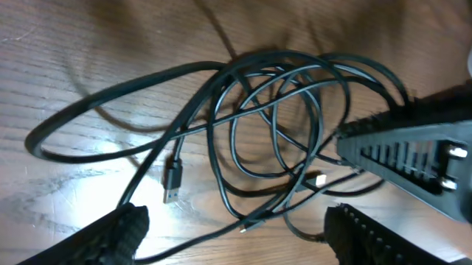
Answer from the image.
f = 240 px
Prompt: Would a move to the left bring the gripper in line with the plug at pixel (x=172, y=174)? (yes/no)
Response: Yes.

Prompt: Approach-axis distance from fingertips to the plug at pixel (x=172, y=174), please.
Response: 8.9 cm.

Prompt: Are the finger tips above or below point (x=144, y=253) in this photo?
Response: Above.

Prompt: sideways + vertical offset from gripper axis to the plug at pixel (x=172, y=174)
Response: 5.2 cm to the left, 4.3 cm down.

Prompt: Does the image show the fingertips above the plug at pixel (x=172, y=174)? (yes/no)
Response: No.

